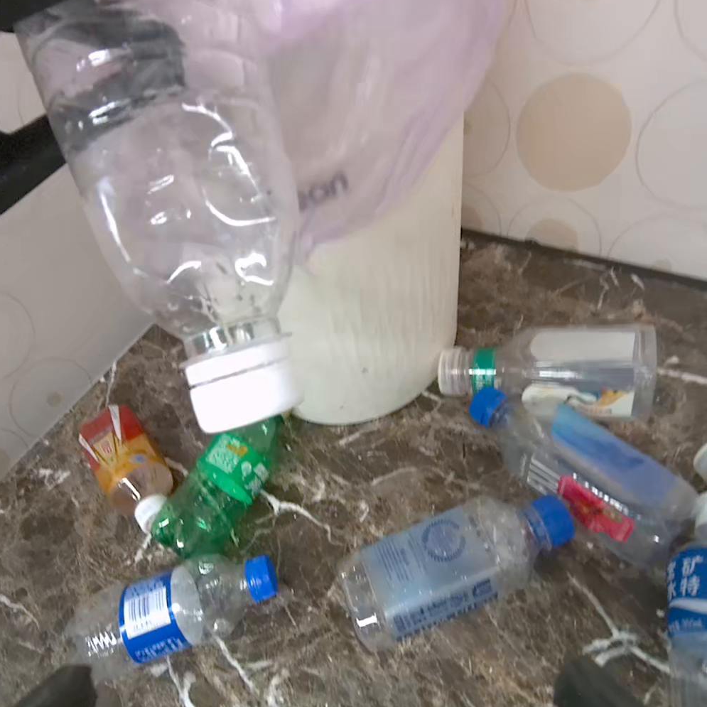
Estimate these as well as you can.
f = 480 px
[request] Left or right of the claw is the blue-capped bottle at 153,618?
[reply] left
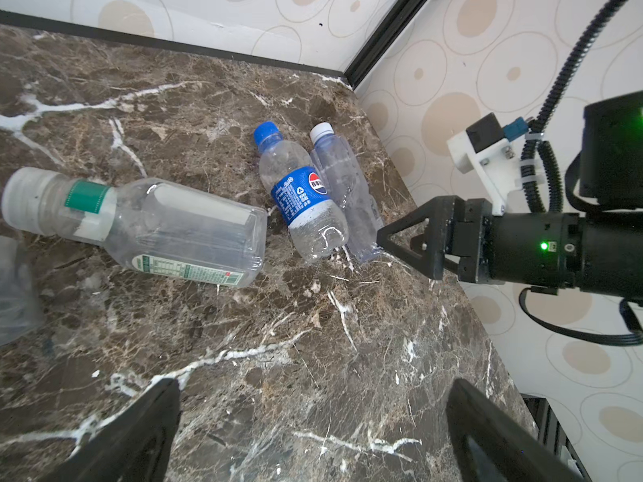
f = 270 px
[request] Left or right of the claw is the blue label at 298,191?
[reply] left
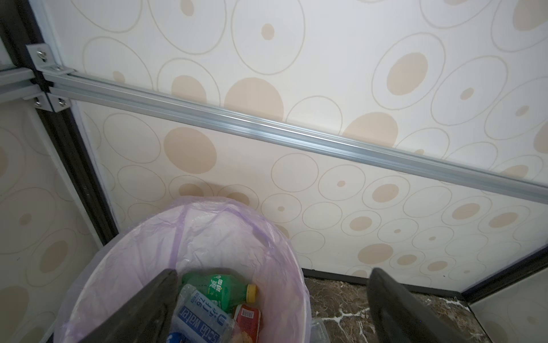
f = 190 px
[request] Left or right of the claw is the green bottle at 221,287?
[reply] left
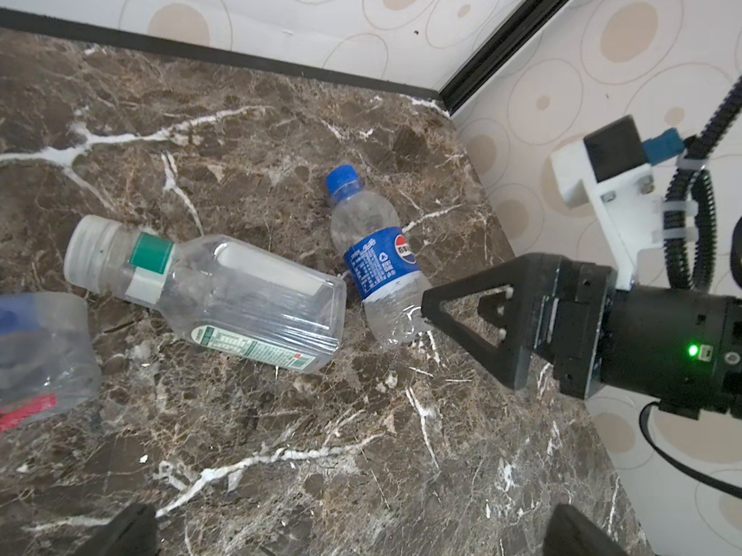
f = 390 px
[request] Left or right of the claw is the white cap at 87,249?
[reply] left
